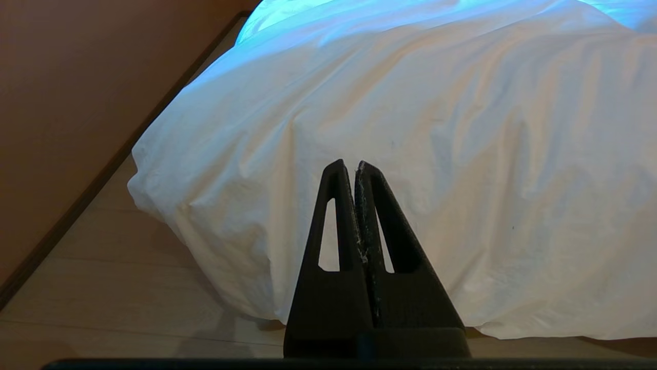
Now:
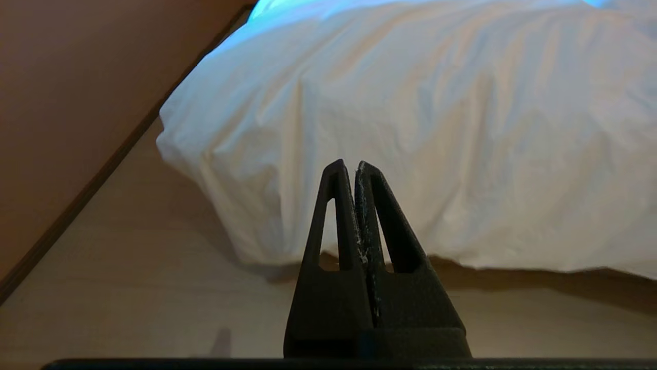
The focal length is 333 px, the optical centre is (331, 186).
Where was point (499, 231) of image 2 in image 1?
[530, 304]
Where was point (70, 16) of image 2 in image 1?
[44, 32]
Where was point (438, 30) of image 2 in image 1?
[455, 61]
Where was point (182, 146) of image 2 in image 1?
[156, 195]
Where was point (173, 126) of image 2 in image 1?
[146, 170]
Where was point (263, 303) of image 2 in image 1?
[254, 354]
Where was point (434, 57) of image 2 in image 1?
[452, 96]
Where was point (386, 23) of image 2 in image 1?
[394, 53]
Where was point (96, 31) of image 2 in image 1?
[75, 46]
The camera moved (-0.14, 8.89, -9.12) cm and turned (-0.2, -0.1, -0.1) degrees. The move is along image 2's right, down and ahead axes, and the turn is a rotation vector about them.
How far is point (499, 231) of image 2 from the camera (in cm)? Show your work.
In image 1: (530, 304)
Lens distortion: small
Without the rotation = (530, 304) rotated by (0.2, 0.1, 0.1) degrees = (530, 303)
Disparity in y = 303 - 231 = 72 px
Pixels from centre = 303 - 186 = 117 px
Depth = (focal length * move down - pixels from centre * move ahead) / disparity = (333 * 8.89 - 117 * (-9.12)) / 72 = (2960.37 - (-1067.04)) / 72 = 4027.41 / 72 = 55.9 cm
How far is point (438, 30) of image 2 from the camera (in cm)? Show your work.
In image 1: (455, 61)
Lens distortion: small
Without the rotation = (455, 61) rotated by (0.2, 0.1, 0.1) degrees = (456, 60)
Disparity in y = 60 - 30 = 30 px
Pixels from centre = 60 - 186 = -126 px
Depth = (focal length * move down - pixels from centre * move ahead) / disparity = (333 * 8.89 - (-126) * (-9.12)) / 30 = (2960.37 - 1149.12) / 30 = 1811.25 / 30 = 60.4 cm
